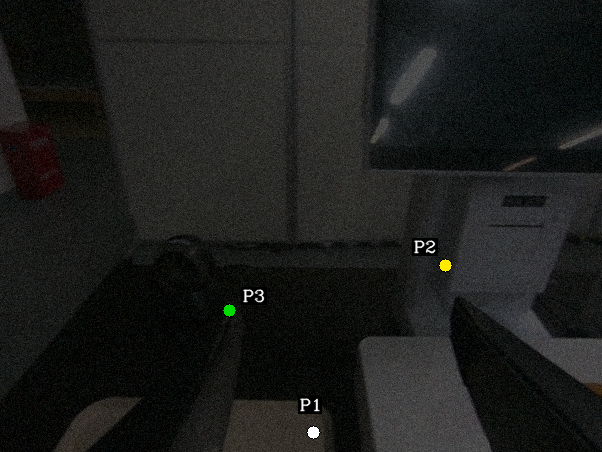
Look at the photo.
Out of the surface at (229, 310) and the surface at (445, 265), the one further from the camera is the surface at (445, 265).
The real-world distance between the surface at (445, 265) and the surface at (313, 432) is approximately 0.254 metres.
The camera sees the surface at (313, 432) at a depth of 0.434 metres.
